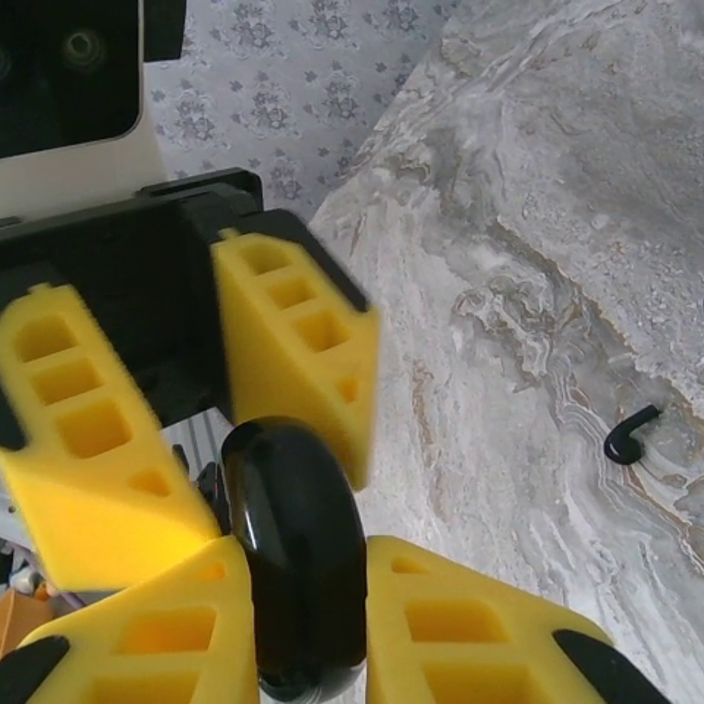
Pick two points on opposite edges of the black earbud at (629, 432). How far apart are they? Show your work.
Actual size ~ 2.6 cm
Opposite edges: (617, 463), (638, 412)
Size in pixels = sqrt((638 - 617)**2 + (463 - 412)**2) = 55 px
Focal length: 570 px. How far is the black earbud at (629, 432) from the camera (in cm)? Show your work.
Depth = focal length * actual size / size in pixels = 570 * 2.6 / 55 = 26.9 cm
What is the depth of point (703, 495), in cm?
24.5
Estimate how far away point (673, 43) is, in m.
0.359
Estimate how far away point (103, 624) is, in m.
0.066
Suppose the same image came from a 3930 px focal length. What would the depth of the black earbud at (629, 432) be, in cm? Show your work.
Depth = focal length * actual size / size in pixels = 3930 * 2.6 / 55 = 185.8 cm
